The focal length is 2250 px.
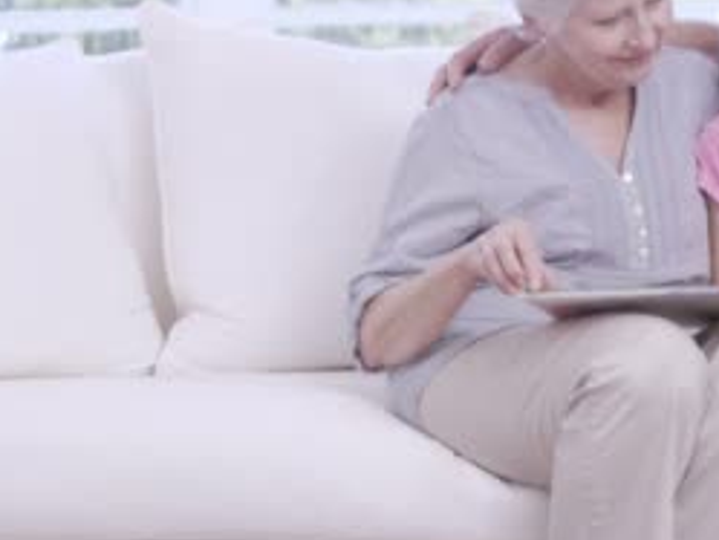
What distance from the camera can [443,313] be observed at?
239 centimetres

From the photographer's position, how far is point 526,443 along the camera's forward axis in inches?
89.3

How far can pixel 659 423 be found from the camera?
2127mm

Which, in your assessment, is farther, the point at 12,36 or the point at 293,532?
the point at 12,36

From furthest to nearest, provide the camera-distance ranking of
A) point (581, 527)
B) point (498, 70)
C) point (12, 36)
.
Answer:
1. point (12, 36)
2. point (498, 70)
3. point (581, 527)

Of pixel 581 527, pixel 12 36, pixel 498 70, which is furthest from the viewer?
pixel 12 36

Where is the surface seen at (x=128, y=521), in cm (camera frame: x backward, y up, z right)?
(-237, -26, -24)

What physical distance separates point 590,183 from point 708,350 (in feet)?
0.87

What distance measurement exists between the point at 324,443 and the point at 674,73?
0.61 m

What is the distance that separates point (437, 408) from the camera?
7.80 feet

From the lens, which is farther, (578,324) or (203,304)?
(203,304)

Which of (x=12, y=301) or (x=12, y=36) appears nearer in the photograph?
(x=12, y=301)

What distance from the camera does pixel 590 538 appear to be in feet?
7.05

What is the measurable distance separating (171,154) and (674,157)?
0.71m

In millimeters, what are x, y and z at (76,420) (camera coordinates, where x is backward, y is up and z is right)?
(-2416, -159, -300)

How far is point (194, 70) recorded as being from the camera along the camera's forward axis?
9.46 feet

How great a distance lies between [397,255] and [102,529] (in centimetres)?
43

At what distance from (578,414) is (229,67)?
893 millimetres

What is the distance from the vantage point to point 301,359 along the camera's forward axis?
9.25ft

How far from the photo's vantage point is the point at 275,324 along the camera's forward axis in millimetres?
2802

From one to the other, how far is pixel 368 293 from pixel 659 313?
37cm

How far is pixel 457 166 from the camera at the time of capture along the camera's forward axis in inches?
97.5

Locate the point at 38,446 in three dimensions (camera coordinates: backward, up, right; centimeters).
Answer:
(-239, -18, -34)
